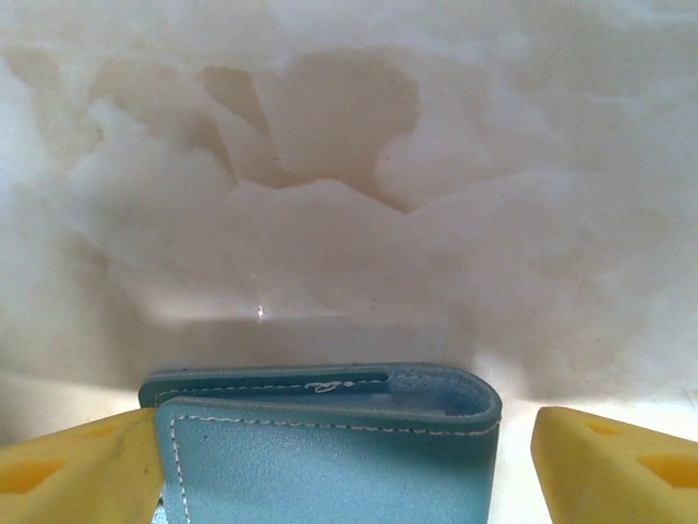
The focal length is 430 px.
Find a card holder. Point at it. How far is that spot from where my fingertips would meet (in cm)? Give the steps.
Where the fingertips would meet: at (352, 428), depth ≈ 9.3 cm
Card holder: at (382, 442), depth ≈ 8.3 cm
Ahead = object depth - fingertip depth = 8.3 - 9.3 = -1.0 cm
Right of the fingertips ≈ 0.6 cm
Down from the fingertips ≈ -0.1 cm
Total distance = √(ahead² + right² + down²) = √((-1.0)² + 0.6² + (-0.1)²) = 1.2 cm
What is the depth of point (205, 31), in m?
0.075
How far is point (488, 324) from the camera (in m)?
0.095
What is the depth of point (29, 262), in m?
0.092
